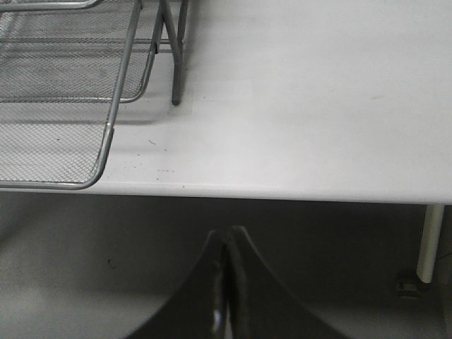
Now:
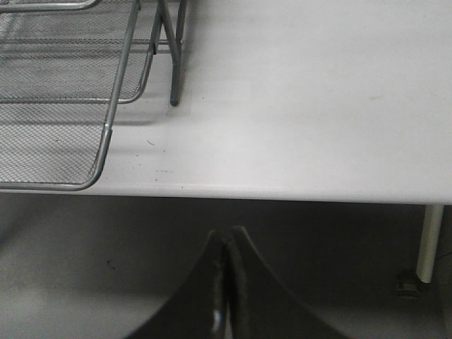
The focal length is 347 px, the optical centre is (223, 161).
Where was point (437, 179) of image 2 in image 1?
[438, 178]
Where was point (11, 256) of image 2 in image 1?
[12, 255]
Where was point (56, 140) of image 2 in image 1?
[58, 139]
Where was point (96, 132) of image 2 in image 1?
[98, 131]
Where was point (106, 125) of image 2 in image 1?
[108, 124]
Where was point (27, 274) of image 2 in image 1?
[27, 273]
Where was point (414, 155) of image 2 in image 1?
[415, 154]
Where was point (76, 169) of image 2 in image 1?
[78, 168]
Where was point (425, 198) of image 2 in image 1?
[426, 198]
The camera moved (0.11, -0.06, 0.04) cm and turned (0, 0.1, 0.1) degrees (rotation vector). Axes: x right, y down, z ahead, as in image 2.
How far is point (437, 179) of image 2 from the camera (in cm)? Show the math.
Same point in image 1: (438, 178)
Lens distortion: small
Corrected for the turn = (438, 178) rotated by (0, -0.1, -0.1) degrees = (437, 178)
Shift in y = 178 - 179 = -1 px, too small to triangulate
Depth by eye: about 36.7 cm
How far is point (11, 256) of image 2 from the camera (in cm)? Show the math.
Same point in image 1: (12, 255)
Lens distortion: small
Corrected for the turn = (12, 255) rotated by (0, -0.1, -0.1) degrees = (11, 255)
Shift in y = 255 - 256 = -1 px, too small to triangulate
Depth by eye: about 116.6 cm
